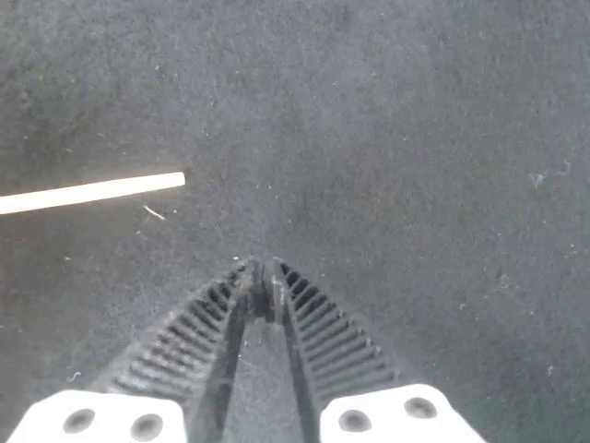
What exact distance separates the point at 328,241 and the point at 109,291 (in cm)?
8.0

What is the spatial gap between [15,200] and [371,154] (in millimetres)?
127

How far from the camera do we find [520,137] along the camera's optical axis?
14.6cm

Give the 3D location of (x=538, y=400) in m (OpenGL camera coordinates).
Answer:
(0.088, -0.065, -0.148)

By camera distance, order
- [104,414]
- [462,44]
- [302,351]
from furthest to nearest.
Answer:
[462,44] → [302,351] → [104,414]

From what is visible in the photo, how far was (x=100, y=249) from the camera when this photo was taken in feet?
0.488

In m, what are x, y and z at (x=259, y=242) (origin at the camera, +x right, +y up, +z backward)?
(-0.011, -0.010, -0.148)

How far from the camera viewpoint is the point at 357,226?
0.148 metres

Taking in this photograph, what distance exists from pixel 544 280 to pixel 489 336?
0.027 meters

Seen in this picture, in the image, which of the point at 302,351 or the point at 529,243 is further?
the point at 529,243

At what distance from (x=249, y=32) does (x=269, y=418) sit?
136 mm

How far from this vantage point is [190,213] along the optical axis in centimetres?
14.8

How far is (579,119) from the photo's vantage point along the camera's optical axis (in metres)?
0.146

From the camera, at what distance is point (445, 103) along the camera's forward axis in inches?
5.76

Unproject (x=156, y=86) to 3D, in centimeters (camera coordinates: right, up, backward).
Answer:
(-4.7, 4.5, -14.7)

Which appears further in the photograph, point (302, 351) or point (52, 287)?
point (52, 287)

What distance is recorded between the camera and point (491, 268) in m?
0.148

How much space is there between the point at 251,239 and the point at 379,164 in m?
0.052

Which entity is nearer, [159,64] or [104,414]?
[104,414]

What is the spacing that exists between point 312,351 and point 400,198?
0.240 feet

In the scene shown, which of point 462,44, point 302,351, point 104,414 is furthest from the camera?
point 462,44

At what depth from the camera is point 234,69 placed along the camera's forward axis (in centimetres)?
14.7

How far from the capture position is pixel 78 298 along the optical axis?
0.490 feet
